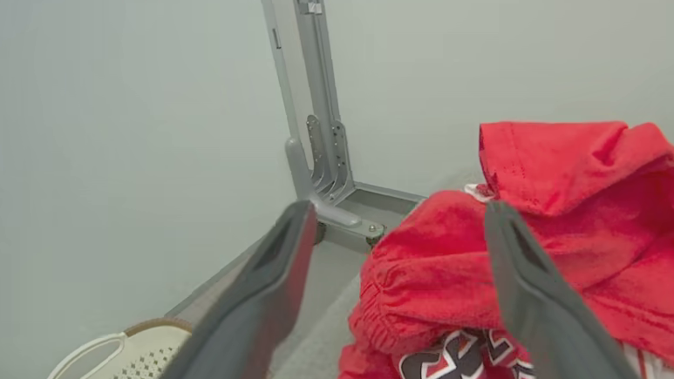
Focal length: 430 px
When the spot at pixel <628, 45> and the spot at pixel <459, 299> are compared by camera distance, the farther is the spot at pixel <628, 45>.
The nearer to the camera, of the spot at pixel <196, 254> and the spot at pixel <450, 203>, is the spot at pixel <450, 203>.
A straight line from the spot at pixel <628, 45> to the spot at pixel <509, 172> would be 55.9 cm long.
